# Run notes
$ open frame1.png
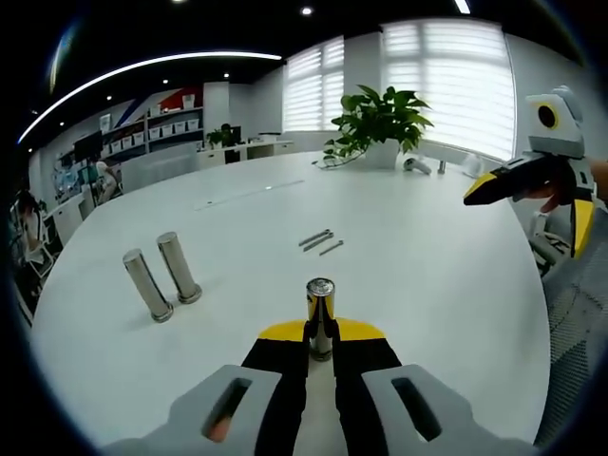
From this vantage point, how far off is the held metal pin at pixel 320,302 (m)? 0.093 metres
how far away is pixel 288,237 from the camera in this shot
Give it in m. 0.263 metres
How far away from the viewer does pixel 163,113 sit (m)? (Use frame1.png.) 3.010 metres
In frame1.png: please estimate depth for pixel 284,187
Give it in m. 0.484 metres
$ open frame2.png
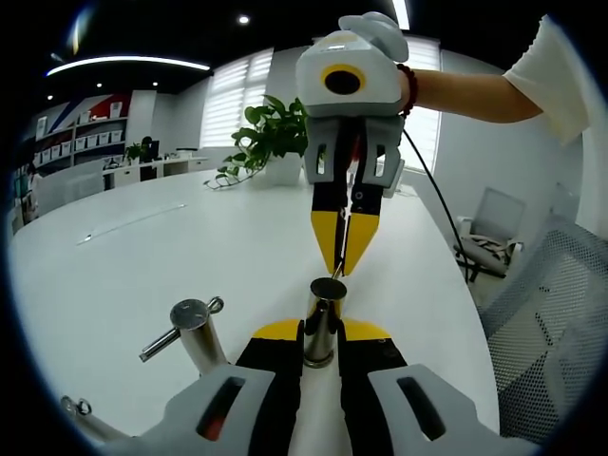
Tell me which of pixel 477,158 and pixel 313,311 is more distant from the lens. pixel 477,158
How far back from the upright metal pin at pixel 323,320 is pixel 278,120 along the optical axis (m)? 0.543 metres
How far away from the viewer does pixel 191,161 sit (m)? 2.507 metres
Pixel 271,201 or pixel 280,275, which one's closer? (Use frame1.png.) pixel 280,275
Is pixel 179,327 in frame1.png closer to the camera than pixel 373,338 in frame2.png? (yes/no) no
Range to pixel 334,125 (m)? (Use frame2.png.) 0.144 metres
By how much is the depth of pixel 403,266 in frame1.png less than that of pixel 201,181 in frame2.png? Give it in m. 0.502 metres
